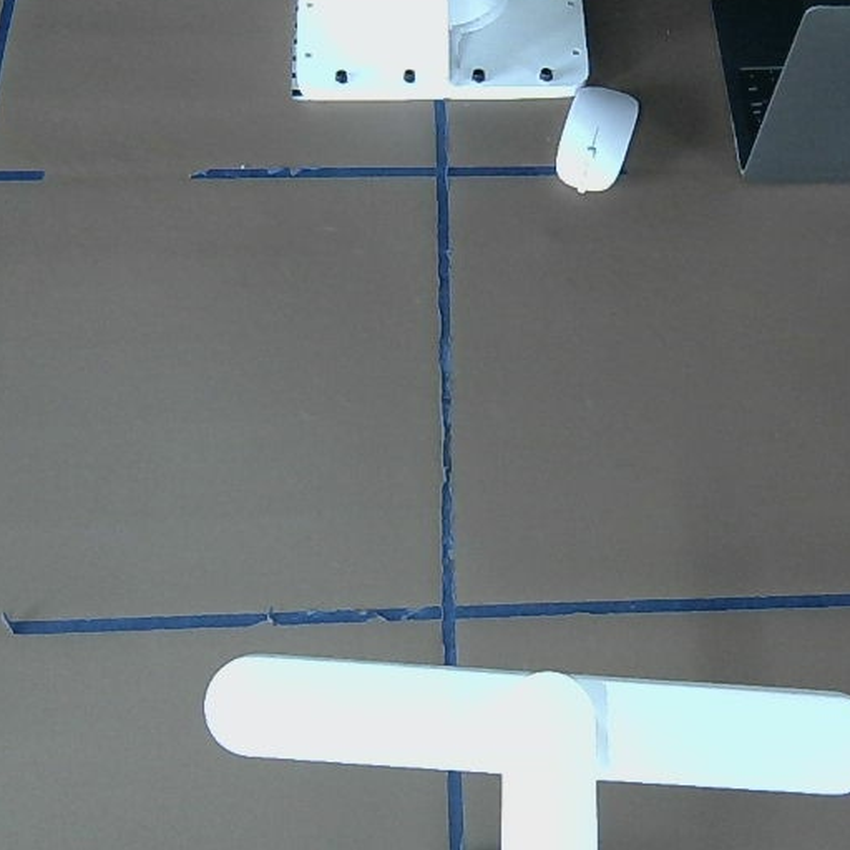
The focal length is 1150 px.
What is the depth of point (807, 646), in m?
0.839
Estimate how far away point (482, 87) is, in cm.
102.0
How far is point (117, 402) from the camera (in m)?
0.892
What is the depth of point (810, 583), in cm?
85.3
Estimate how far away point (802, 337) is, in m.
0.944
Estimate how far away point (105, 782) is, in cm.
77.8
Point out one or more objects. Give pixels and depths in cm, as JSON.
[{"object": "grey laptop", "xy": [834, 85], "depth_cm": 87.5}, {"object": "white computer mouse", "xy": [596, 133], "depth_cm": 99.2}]
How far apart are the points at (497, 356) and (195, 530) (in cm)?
27.1
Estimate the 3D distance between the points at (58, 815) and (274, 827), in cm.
14.5
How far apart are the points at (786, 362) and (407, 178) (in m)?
0.359
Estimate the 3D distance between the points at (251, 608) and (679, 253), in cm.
45.8
